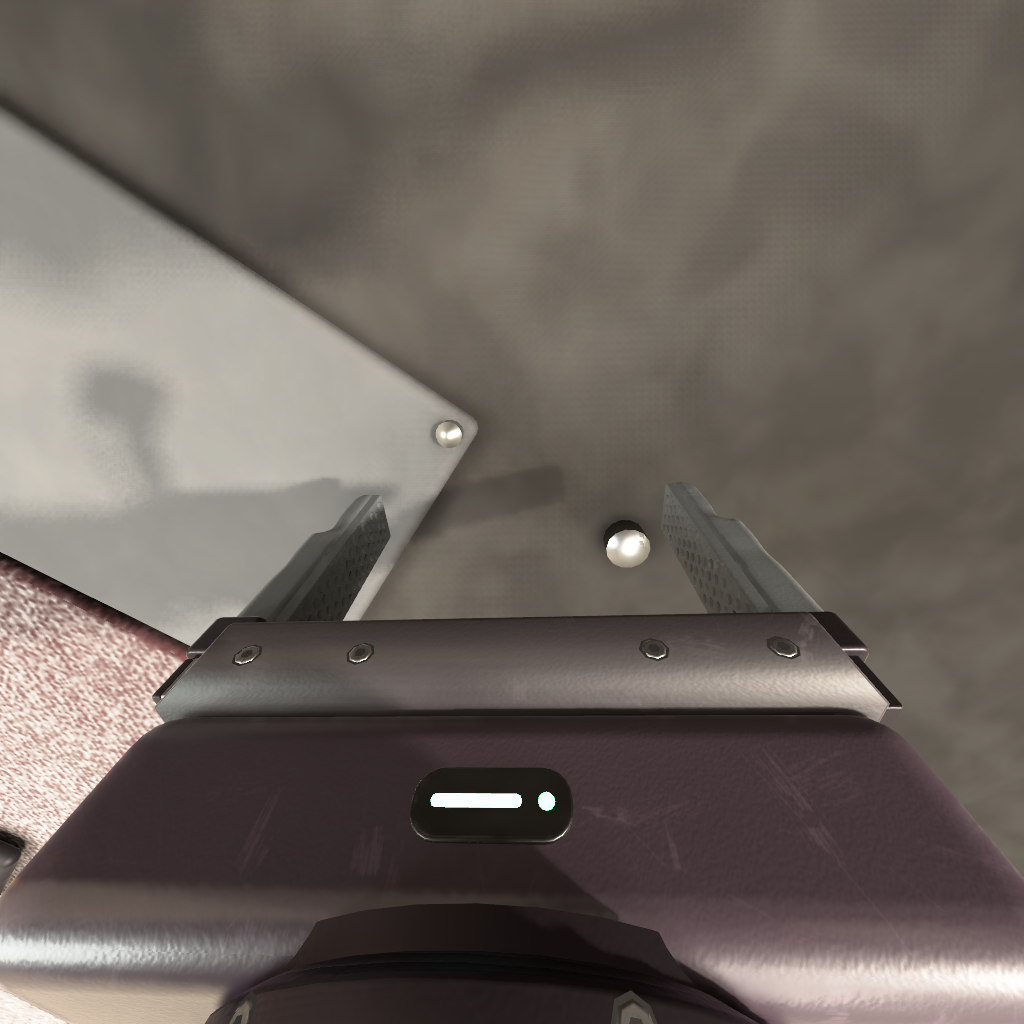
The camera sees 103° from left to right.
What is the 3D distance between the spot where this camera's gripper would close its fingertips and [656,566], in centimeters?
10.1

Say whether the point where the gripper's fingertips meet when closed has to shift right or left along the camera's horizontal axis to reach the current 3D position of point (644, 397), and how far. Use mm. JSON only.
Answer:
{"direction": "right", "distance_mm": 58}

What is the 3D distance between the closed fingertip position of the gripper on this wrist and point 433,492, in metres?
0.058

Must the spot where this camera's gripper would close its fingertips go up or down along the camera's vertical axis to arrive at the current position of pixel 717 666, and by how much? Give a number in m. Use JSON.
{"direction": "down", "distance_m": 0.025}

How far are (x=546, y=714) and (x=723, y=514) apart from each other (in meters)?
0.183

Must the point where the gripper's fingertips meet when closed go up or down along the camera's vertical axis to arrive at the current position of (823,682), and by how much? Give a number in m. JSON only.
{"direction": "down", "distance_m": 0.026}

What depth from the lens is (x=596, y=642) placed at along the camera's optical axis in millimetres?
70

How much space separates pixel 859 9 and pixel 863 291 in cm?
8.9

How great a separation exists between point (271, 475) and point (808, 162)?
262 millimetres

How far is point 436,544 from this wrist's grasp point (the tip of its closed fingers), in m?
0.081

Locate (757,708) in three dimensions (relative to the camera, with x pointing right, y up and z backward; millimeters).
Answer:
(35, -28, -58)

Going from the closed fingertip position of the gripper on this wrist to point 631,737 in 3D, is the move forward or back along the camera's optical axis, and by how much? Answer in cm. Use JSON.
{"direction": "back", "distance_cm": 10.9}

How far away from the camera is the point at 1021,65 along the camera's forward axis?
0.458 feet

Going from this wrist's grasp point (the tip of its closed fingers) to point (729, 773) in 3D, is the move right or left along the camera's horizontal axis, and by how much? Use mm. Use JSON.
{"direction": "right", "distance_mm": 23}

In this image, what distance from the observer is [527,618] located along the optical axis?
77 mm

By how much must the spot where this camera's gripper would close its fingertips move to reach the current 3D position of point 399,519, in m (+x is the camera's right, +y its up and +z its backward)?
(-0.061, -0.004, -0.044)

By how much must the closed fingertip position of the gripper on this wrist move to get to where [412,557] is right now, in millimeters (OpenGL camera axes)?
(-60, -26, -68)

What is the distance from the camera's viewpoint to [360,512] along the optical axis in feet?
0.490

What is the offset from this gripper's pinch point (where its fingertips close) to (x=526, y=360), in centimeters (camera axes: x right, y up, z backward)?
(0.3, 6.9, -2.3)

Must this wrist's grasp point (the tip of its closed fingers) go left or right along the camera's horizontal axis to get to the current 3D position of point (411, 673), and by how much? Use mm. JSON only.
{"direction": "left", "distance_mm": 20}
